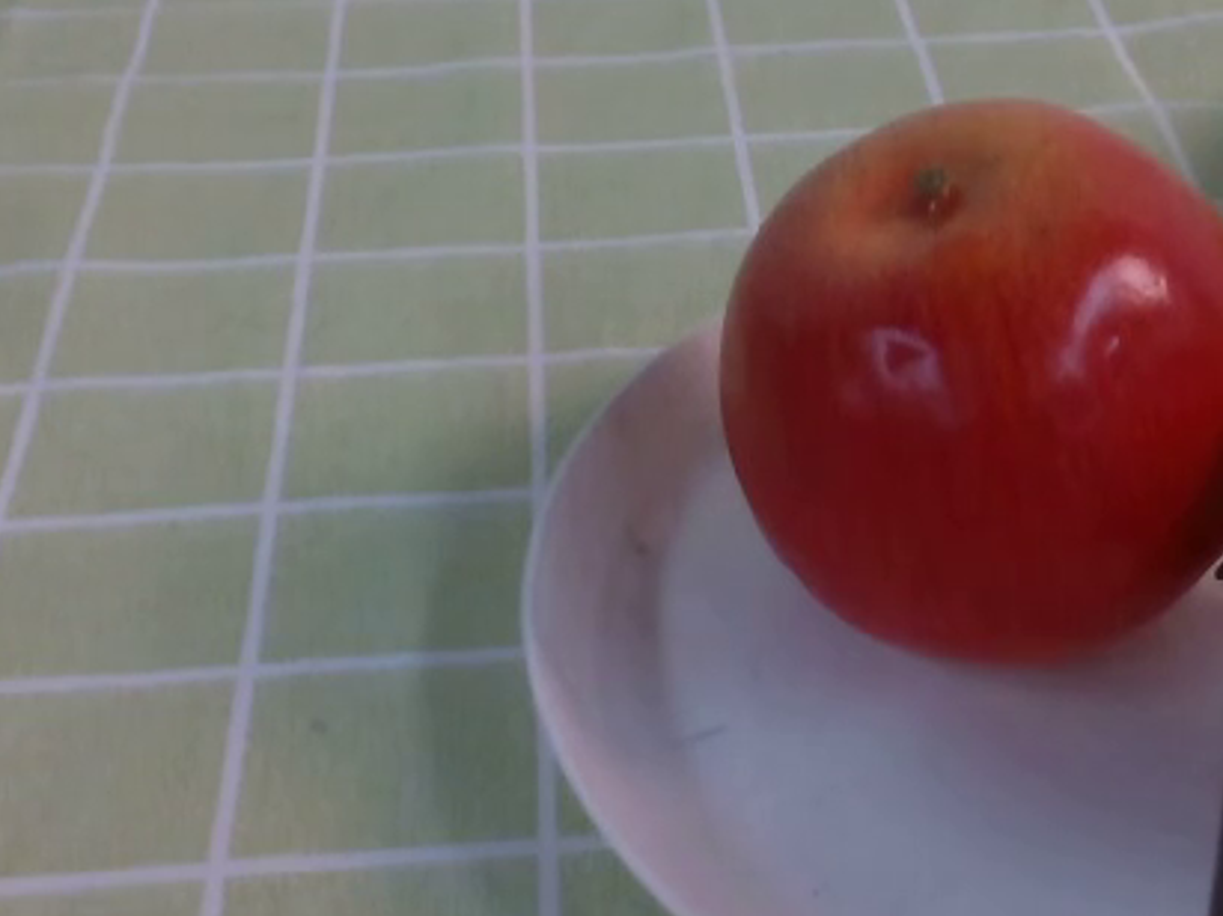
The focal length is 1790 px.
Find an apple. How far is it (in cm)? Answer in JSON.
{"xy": [1001, 358], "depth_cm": 22.7}
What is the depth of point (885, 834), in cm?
25.9
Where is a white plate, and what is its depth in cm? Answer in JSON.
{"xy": [941, 860], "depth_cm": 25.5}
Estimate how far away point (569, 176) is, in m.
0.40
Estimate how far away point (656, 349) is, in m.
0.35
